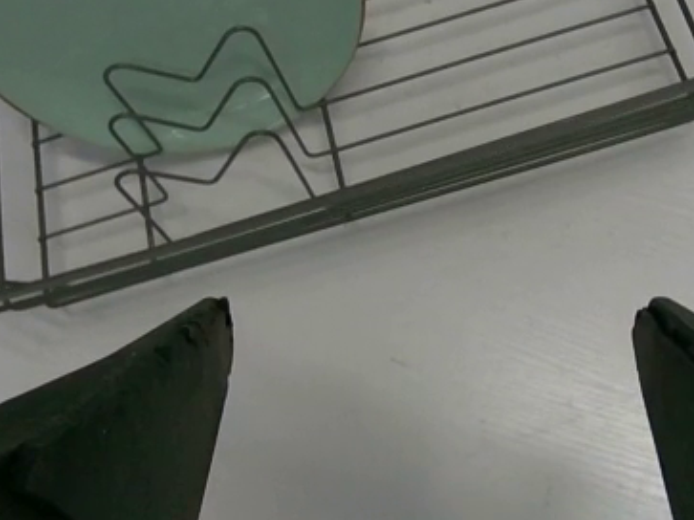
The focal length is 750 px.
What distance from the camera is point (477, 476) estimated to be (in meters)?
0.37

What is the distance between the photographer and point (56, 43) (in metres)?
0.37

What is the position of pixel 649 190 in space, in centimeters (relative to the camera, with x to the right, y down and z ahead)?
(15.9, -3.6, 37.8)

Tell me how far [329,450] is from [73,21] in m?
0.24

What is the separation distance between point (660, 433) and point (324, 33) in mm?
293

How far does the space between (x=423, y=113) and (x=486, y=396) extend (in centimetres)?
15.8

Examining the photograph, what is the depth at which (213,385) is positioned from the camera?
14.2 cm

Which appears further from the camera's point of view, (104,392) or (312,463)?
(312,463)

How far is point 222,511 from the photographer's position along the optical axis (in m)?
0.39

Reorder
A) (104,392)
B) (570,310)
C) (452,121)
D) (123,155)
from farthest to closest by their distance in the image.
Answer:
1. (123,155)
2. (452,121)
3. (570,310)
4. (104,392)

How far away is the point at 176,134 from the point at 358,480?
204 mm

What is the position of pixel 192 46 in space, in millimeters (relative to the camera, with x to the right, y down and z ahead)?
(-76, -106, 378)

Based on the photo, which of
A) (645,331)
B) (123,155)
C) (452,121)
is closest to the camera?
(645,331)

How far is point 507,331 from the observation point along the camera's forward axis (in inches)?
14.93

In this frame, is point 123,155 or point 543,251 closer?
point 543,251

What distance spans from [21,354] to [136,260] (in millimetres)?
122

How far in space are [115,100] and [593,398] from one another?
284mm

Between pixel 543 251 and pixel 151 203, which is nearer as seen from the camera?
pixel 543 251

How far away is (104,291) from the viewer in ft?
1.43

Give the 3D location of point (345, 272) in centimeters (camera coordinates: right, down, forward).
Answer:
(0.0, 0.6, 40.8)

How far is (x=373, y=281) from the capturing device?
0.40 metres

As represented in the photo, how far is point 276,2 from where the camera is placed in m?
0.36

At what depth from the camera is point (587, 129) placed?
1.240 feet
